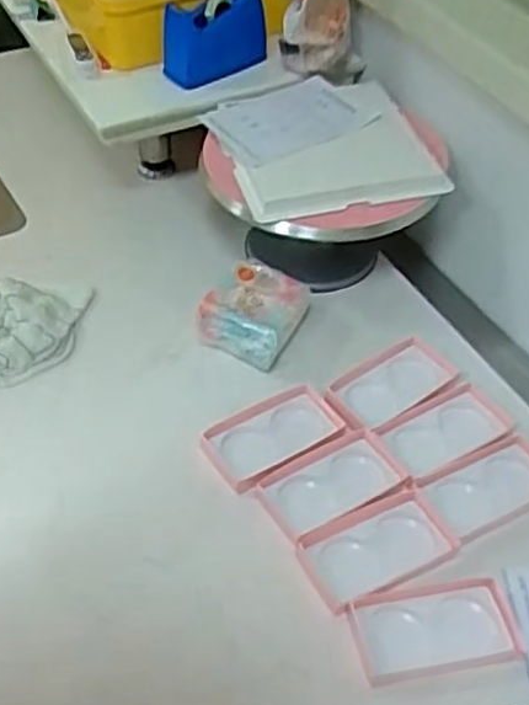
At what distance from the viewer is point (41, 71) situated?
1314 mm

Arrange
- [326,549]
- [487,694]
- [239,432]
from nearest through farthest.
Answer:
[487,694] → [326,549] → [239,432]

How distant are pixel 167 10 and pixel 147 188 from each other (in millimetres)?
253

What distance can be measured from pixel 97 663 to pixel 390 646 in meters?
0.274

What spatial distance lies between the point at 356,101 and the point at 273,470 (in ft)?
1.735

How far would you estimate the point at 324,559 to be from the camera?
0.712 m

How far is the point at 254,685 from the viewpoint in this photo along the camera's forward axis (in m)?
0.634

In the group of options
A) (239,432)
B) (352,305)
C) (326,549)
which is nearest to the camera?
(326,549)

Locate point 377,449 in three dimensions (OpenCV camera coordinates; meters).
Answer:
(0.123, 0.110, 0.822)

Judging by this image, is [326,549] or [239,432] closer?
[326,549]

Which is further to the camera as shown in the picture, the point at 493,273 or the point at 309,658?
the point at 493,273

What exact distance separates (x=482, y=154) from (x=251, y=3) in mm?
354

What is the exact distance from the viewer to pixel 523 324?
1080 mm

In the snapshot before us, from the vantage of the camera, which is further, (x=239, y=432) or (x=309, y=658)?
(x=239, y=432)

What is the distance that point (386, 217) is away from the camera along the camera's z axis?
3.066ft

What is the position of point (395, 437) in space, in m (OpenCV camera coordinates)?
(0.145, 0.098, 0.837)

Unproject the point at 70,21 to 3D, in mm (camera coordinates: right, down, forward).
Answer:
(-278, -457, 1139)

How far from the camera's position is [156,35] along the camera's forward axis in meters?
1.062

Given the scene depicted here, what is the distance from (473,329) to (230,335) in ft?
1.334

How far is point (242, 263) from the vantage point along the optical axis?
95.3cm

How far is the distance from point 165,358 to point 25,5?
2.050 feet

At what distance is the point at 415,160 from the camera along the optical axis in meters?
0.918

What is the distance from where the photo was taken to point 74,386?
34.10 inches
